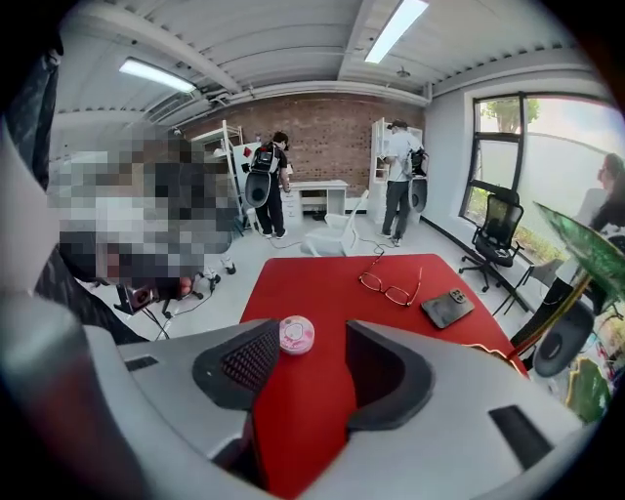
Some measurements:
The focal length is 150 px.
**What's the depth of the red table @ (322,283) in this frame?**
14.7 inches

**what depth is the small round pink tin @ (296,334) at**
9.0 inches

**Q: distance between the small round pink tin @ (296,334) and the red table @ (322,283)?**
6.4 inches

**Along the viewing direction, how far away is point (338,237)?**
45.6 inches

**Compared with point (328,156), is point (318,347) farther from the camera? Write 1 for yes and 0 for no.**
0

